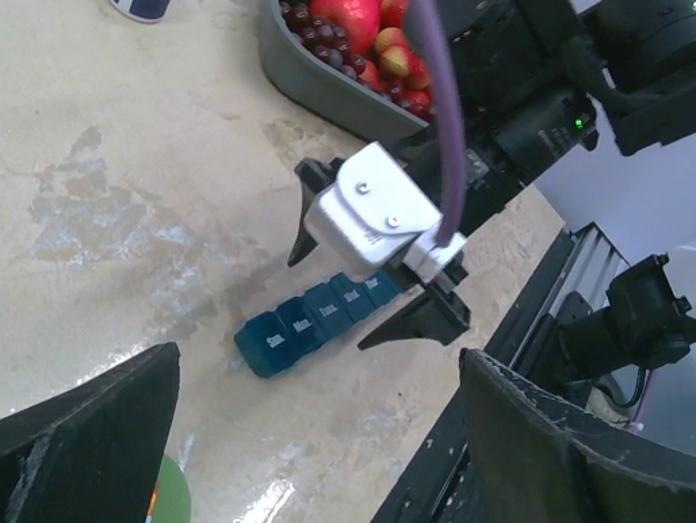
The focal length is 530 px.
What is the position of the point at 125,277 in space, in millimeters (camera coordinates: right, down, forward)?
(-143, 10, 338)

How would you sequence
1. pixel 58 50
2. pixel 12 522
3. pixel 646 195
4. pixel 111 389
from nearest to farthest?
pixel 12 522 → pixel 111 389 → pixel 58 50 → pixel 646 195

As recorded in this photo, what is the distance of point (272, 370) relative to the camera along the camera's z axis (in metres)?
0.34

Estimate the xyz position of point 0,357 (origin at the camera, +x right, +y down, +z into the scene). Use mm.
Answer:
(-184, 51, 275)

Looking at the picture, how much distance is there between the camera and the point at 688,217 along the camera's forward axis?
72.7cm

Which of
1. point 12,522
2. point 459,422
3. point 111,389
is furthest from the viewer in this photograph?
point 459,422

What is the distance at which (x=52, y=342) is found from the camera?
293 mm

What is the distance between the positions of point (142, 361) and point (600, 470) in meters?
0.10

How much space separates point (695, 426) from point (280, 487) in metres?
0.59

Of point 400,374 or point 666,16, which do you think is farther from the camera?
point 400,374

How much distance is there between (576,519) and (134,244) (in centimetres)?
33.3

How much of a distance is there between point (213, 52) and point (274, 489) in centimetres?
38.8

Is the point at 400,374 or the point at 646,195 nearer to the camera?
the point at 400,374

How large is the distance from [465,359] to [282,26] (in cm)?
41.5

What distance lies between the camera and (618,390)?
0.58 metres

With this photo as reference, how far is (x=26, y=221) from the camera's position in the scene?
31.9cm

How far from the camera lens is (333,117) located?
1.757 ft

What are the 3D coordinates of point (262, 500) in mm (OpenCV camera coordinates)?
(-52, 145, 317)

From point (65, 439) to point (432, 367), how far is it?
1.304 ft

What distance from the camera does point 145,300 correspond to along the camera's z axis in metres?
0.34

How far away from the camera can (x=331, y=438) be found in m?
0.37

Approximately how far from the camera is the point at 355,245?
0.729ft

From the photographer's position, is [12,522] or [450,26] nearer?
[12,522]
